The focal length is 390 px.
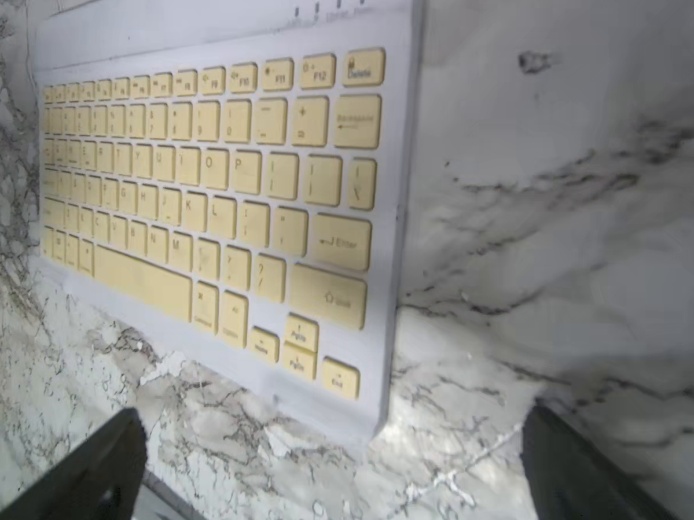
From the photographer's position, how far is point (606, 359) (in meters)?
0.09

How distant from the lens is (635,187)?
8.6 cm

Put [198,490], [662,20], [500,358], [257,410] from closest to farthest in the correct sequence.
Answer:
[662,20]
[500,358]
[257,410]
[198,490]

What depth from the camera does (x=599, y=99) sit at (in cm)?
8.7

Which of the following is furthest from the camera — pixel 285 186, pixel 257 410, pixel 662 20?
pixel 257 410

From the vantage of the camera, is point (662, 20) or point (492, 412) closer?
point (662, 20)

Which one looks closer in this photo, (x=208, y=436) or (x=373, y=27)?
(x=373, y=27)

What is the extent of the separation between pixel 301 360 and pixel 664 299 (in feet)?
0.34

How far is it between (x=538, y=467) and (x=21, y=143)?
0.34 m

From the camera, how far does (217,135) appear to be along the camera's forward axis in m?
0.15

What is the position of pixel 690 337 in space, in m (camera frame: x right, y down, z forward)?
(0.072, 0.015, 0.086)

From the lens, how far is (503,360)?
0.11 metres

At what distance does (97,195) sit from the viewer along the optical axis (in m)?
0.21

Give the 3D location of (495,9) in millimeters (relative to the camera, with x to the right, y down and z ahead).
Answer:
(38, -60, 95)

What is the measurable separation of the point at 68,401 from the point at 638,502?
299 millimetres

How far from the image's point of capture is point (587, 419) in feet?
0.32

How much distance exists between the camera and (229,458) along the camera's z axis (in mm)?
174

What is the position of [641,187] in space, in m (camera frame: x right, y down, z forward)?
(0.064, -0.015, 0.086)

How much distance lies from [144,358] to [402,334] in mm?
145

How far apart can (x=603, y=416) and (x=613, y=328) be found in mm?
20

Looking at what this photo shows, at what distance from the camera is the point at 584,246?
0.09 meters

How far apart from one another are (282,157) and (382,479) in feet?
0.34

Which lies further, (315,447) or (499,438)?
(315,447)
